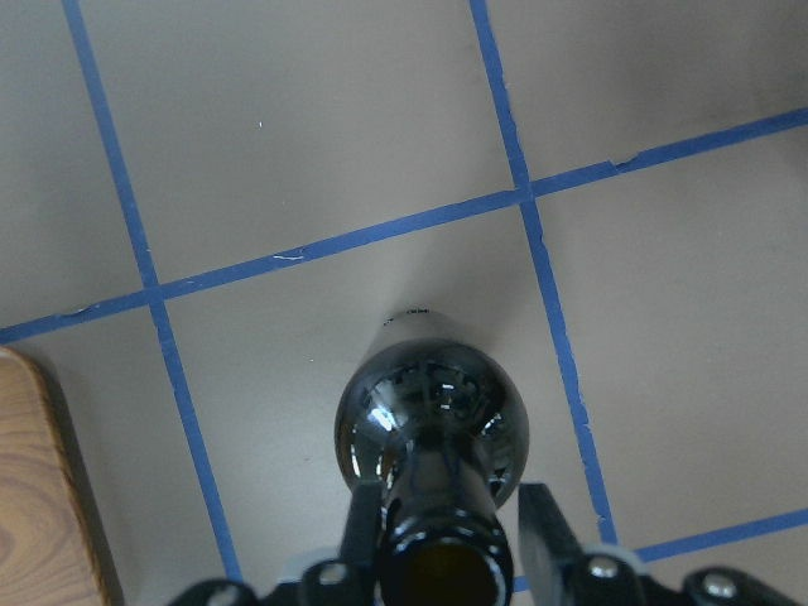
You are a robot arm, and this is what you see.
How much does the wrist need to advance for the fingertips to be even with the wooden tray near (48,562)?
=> Approx. 213 mm
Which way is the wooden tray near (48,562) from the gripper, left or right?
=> Left
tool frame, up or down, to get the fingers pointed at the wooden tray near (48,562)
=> Down
